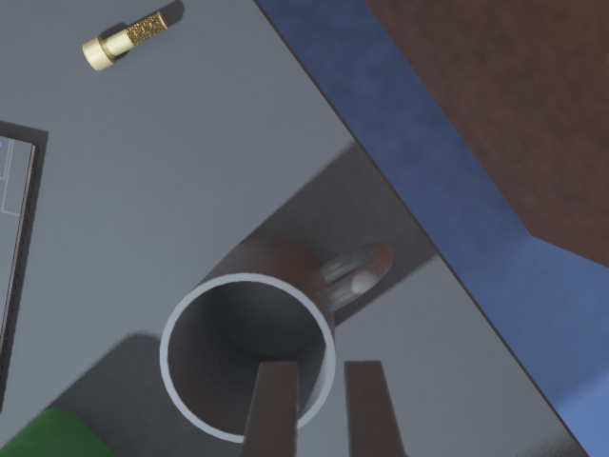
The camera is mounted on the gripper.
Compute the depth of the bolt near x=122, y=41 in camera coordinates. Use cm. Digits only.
30.5
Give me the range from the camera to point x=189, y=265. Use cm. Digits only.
33.2
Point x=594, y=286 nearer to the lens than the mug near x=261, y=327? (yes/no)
No.
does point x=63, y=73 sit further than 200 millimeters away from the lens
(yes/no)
Yes.
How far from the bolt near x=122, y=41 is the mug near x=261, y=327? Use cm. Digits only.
17.1
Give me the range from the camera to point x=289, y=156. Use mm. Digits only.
321
